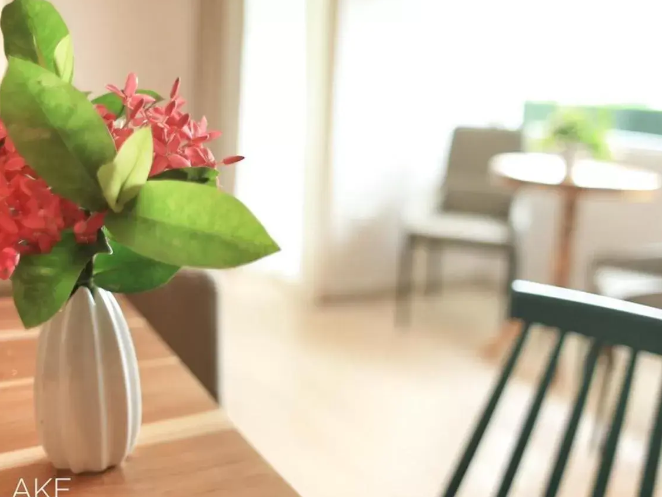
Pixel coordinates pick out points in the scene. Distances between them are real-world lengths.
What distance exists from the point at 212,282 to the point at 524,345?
81cm

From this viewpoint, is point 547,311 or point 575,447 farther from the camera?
point 575,447

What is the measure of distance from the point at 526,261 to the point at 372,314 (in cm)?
101

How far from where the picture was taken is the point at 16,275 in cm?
69

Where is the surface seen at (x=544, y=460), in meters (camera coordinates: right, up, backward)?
(0.66, -0.66, -2.12)

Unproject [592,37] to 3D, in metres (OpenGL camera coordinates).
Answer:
(1.33, 1.07, -3.48)

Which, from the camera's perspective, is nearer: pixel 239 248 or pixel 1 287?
pixel 239 248

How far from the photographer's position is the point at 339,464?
6.95 ft

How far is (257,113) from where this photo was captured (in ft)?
12.4

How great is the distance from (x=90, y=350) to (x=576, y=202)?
234cm

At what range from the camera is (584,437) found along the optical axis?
2259 millimetres

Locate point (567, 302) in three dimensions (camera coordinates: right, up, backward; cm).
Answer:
(31, -7, -90)

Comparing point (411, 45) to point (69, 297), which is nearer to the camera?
point (69, 297)

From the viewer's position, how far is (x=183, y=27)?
12.8 feet

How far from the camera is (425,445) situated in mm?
2226

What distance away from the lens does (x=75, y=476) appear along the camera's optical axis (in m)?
0.81

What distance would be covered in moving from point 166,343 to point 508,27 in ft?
9.63

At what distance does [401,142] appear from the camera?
11.9 feet

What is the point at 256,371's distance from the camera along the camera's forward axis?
2.78 metres

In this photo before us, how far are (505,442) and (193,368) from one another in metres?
1.15

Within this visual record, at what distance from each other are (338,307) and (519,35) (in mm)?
1801

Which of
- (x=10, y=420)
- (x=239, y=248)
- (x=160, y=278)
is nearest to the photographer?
(x=239, y=248)

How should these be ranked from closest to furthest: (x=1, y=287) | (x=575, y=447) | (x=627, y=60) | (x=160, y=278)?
(x=160, y=278)
(x=1, y=287)
(x=575, y=447)
(x=627, y=60)
